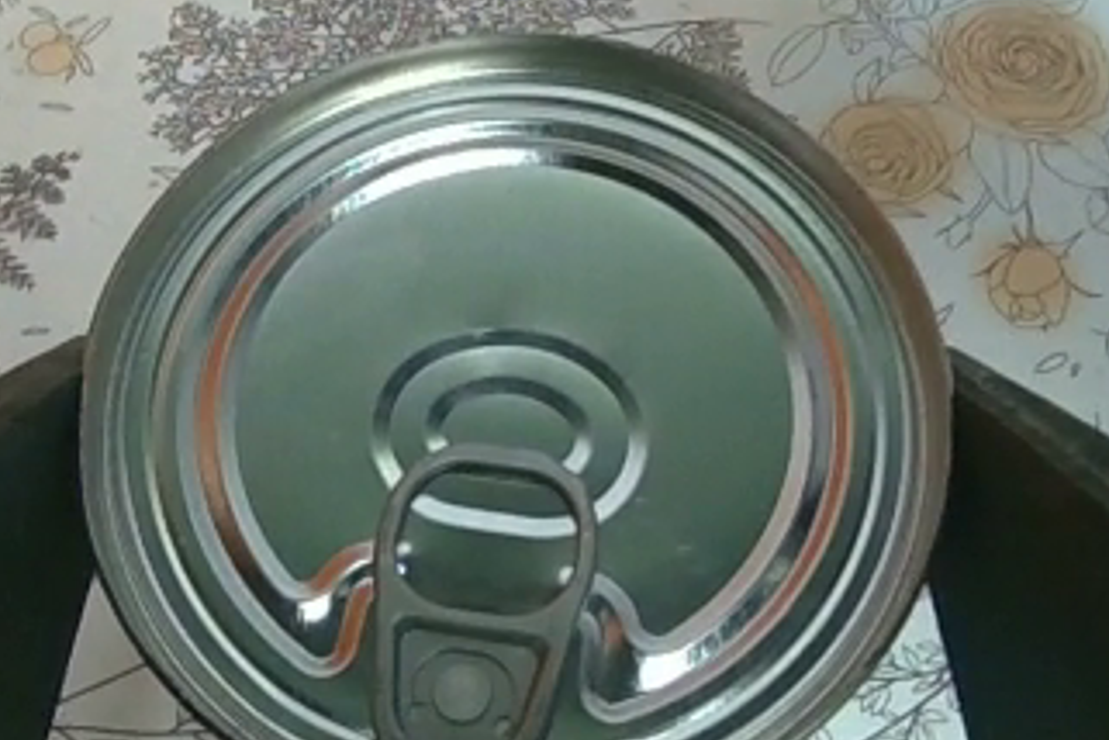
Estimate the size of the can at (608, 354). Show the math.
Physical span ≈ 7.3 cm
Edges: (224, 739), (818, 145)
Span in pixels = √((818 − 224)² + (739 − 145)²) = 840 px
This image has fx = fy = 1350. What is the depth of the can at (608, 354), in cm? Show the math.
Depth = focal length × physical span / span in pixels = 1350 × 7.3 / 840 = 11.7 cm
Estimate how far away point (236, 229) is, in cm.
12.4
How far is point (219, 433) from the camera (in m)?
0.12
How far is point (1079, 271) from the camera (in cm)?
26.5
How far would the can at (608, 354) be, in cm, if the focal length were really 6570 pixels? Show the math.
Depth = focal length × physical span / span in pixels = 6570 × 7.3 / 840 = 57.1 cm
